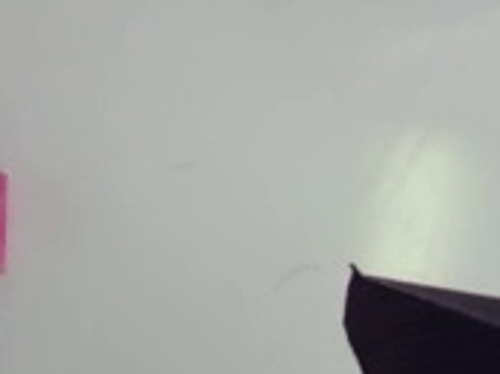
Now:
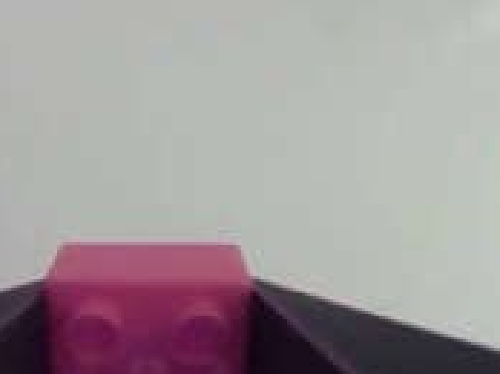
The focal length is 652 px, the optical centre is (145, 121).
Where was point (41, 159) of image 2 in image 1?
[24, 45]
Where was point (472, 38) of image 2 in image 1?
[438, 53]
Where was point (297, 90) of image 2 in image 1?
[283, 50]
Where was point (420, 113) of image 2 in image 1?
[380, 105]
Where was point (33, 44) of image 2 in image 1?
out of view
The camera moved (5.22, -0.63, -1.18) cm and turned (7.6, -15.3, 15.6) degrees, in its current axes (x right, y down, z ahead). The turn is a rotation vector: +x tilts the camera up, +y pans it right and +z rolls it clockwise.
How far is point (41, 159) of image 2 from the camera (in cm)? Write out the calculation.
In image 1: (24, 45)
Lens distortion: small
Without the rotation = (24, 45) rotated by (-7.6, 15.3, -15.6) degrees = (194, 143)
Parallax in x = 194 - 41 = 153 px
Pixels from centre = 194 - 145 = 49 px
Depth = (focal length * move right - pixels from centre * move ahead) / parallax = (652 * 5.22 - 49 * (-1.18)) / 153 = (3403.44 - (-57.82)) / 153 = 3461.26 / 153 = 22.6 cm
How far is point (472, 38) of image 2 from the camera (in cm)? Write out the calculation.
In image 1: (438, 53)
Lens distortion: too large to triangulate
Estimated depth ≈ 23.4 cm
